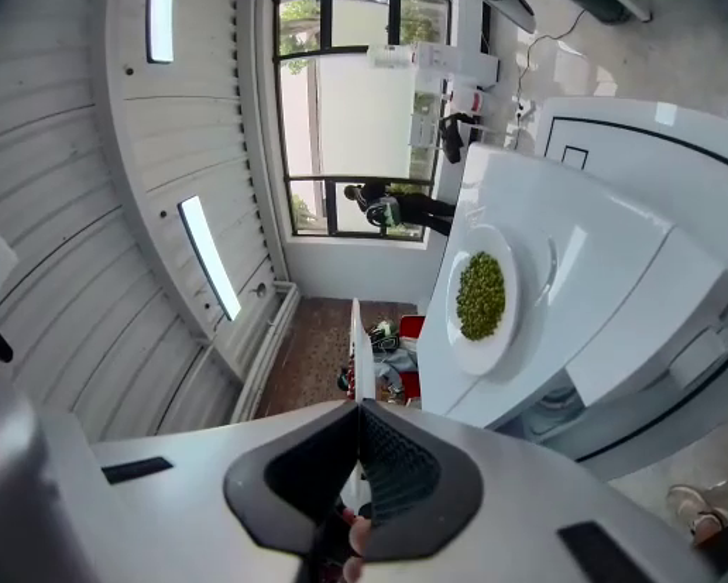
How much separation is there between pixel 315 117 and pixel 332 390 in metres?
3.731

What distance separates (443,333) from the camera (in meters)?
0.326

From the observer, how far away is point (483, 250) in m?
0.196

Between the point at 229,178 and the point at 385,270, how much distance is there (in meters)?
2.658

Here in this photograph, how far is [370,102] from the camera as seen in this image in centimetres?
229.4

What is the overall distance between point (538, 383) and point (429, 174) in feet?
10.976

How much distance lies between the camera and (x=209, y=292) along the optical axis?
2.091m

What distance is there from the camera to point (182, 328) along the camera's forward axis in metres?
1.698

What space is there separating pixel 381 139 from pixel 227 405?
13.557ft

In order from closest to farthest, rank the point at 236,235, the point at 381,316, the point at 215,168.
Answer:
the point at 215,168
the point at 236,235
the point at 381,316

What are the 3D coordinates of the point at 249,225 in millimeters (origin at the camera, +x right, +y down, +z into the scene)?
(-1636, -956, 2785)

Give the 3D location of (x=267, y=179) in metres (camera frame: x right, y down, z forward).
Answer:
(-1.368, -1.592, 2.714)

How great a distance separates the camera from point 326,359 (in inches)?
120.42

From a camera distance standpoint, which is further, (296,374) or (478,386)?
(296,374)

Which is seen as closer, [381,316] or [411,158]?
[411,158]

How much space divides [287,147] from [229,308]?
243.3cm

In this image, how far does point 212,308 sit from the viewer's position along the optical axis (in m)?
2.139

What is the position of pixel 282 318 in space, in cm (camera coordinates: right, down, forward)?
(-128.4, 41.9, 324.5)

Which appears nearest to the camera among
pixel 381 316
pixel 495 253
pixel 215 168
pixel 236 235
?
pixel 495 253

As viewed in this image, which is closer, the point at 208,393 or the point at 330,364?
the point at 208,393

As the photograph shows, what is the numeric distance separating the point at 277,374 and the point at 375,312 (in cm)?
191.2

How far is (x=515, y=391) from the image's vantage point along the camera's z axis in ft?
0.458

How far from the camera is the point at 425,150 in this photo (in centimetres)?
263.2
